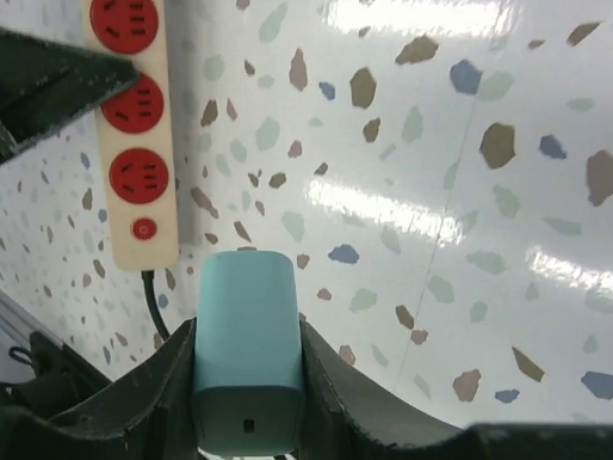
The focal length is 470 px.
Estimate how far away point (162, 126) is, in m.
0.286
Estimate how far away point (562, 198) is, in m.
0.191
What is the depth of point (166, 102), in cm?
28.2
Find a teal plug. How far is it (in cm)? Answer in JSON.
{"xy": [248, 399], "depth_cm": 11.3}
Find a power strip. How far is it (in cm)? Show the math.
Position in the image: (123, 14)
Opposite edges: (97, 127), (171, 122)
Size in the image = sqrt((171 - 97)**2 + (127 - 122)**2) = 74 px
Real size ~ 4.4 cm
Depth = focal length * real size / size in the image = 470 * 4.4 / 74 = 27.9 cm
